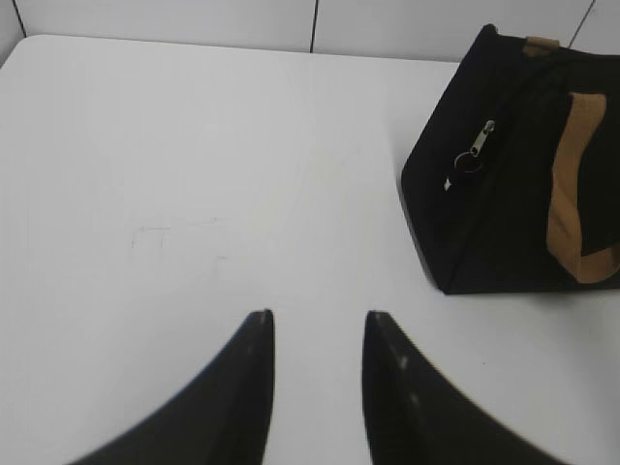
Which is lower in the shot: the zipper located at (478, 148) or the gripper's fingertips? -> the gripper's fingertips
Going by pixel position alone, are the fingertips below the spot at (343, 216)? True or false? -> true
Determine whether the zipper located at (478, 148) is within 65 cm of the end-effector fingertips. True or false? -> true
